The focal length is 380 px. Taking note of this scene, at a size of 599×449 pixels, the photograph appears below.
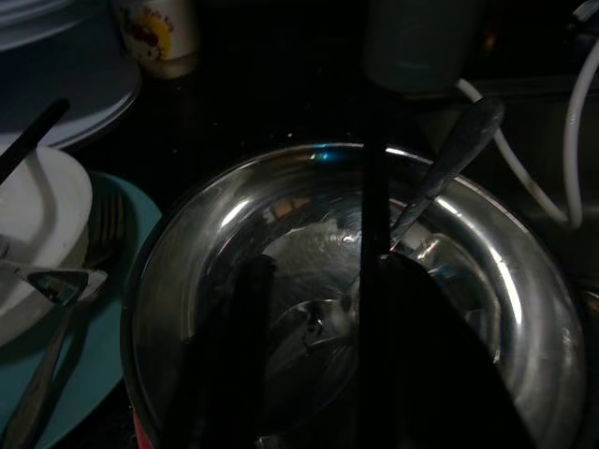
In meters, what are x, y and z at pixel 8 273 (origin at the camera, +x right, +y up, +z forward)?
(-0.145, -0.027, 0.187)

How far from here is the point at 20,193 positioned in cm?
25.1

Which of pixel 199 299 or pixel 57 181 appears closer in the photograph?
pixel 199 299

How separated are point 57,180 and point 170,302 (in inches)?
5.69

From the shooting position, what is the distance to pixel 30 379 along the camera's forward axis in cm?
19.2

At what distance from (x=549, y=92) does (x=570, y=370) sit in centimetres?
41.7

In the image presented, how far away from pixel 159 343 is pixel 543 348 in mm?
147

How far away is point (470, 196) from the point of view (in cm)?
17.5

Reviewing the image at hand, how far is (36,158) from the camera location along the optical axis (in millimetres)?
248

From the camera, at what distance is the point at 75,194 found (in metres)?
0.23

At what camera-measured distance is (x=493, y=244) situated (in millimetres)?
168

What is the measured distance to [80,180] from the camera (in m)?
0.23

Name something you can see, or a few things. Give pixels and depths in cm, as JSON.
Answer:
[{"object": "spoon", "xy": [448, 163], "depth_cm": 18.4}]

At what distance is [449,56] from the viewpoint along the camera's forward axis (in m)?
0.37

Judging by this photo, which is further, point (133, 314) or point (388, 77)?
point (388, 77)

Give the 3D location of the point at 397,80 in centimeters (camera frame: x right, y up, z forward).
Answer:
(9.8, 14.2, 38.6)

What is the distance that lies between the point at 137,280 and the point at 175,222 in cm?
3.0

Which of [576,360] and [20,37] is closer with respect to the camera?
[576,360]
